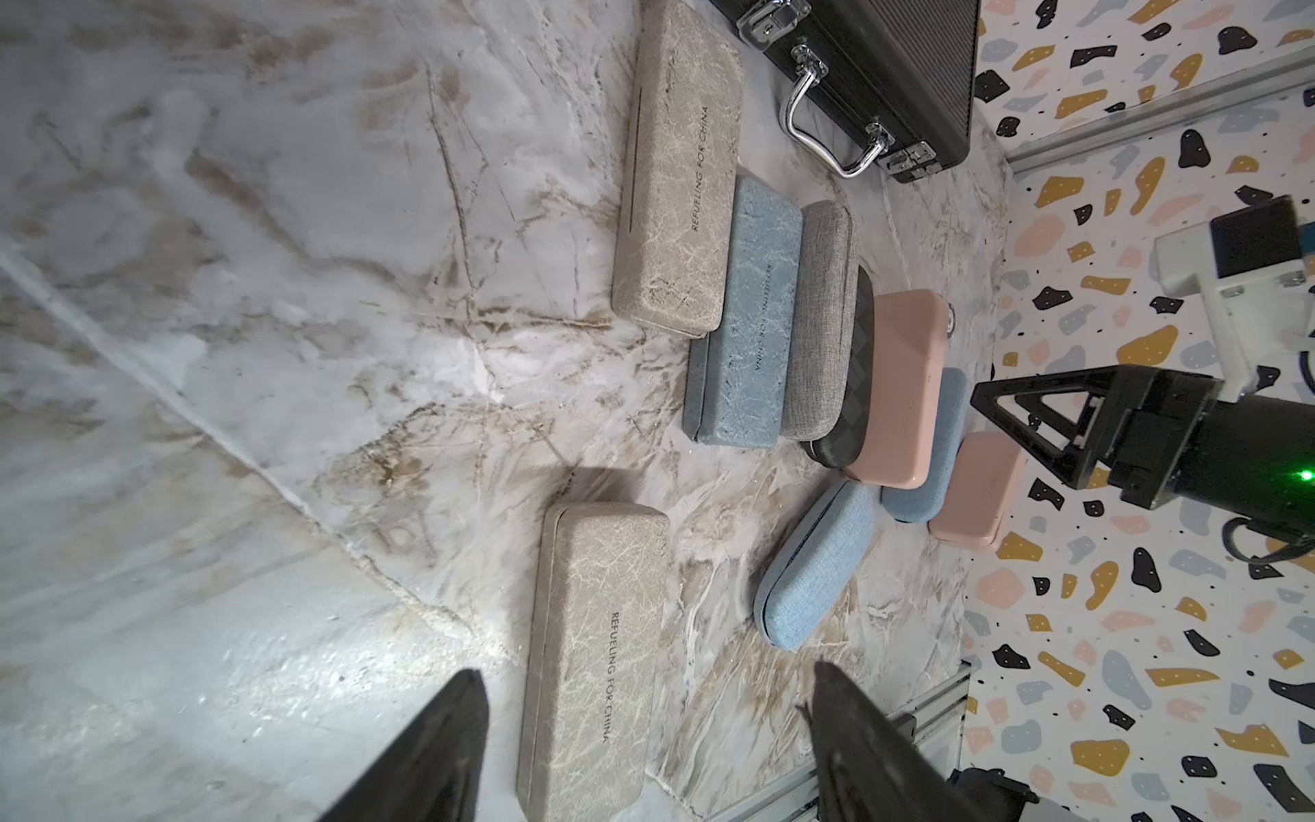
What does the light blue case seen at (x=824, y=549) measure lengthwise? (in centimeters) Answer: 15.0 cm
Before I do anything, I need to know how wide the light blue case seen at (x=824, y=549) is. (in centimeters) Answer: 6.2 cm
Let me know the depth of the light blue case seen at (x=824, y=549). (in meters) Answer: 0.365 m
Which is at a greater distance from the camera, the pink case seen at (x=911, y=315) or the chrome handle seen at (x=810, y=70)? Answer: The pink case
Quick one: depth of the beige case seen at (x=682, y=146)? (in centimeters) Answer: 25.7 cm
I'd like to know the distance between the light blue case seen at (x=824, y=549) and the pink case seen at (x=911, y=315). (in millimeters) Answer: 205 mm
